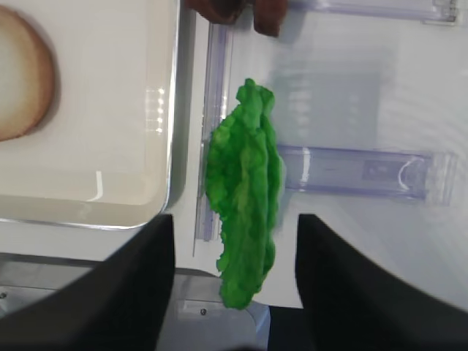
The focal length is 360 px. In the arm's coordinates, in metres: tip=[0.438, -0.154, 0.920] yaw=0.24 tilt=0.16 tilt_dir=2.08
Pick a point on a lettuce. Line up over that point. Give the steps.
Lettuce: pixel (245, 198)
Where the gripper would land: (238, 194)
Error right in the picture ≈ 0.003 m
Error up in the picture ≈ -0.002 m
Picture right, in the arm's axes = (cos(yaw), sin(yaw)) = (cos(0.24), sin(0.24)) = (0.971, 0.238)
Picture up, in the arm's axes = (-sin(yaw), cos(yaw)) = (-0.238, 0.971)
Move = error right × picture right + error up × picture up = 0.003 × (0.971, 0.238) + (-0.002) × (-0.238, 0.971) = (0.003, -0.001) m
Target = tip + move = (0.438, -0.154) + (0.003, -0.001) = (0.441, -0.155) m
Length of the move = √(0.003² + (-0.001)²) = 0.003 m
Already lined up (within 0.02 m)? 0.003 < 0.02, so yes
